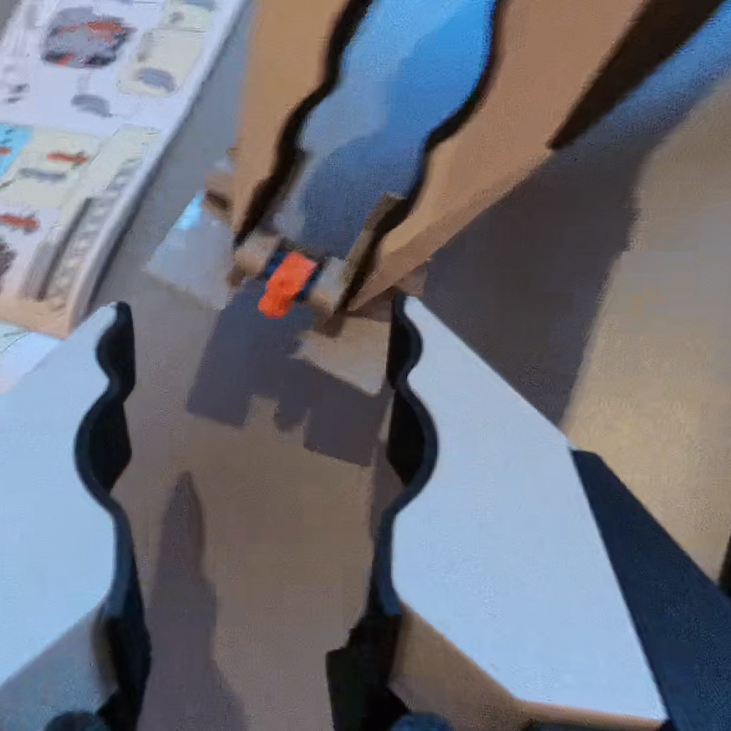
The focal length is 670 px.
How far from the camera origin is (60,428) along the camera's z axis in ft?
0.30

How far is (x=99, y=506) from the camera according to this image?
0.08 m

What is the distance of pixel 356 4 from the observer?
155 mm

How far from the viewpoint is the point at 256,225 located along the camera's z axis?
18.2 cm

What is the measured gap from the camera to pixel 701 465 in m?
0.20

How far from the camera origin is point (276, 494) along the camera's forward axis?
8.39 inches

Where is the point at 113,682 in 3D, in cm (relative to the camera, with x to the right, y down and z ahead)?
(-2.9, 3.5, 7.1)

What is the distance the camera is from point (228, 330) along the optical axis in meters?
0.24

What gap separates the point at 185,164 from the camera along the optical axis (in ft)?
0.88

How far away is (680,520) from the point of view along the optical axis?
19.5cm
